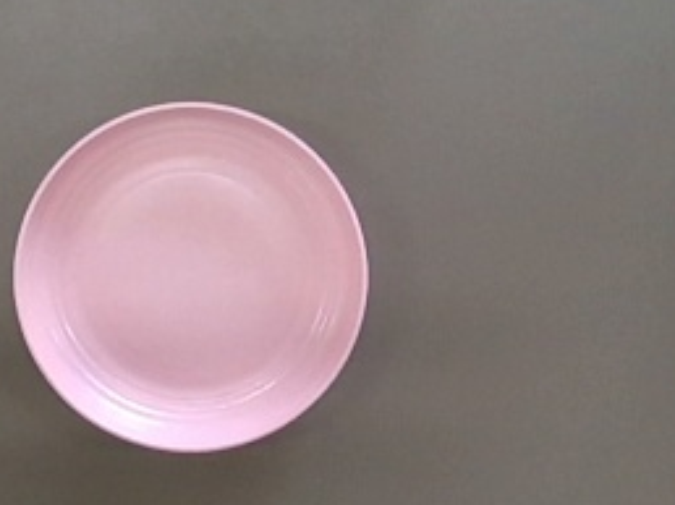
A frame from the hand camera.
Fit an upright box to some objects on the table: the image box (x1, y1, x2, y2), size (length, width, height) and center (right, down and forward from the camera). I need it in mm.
1. pink plate: [16, 102, 369, 453]; [194, 191, 22]; [-84, 14, 577] mm

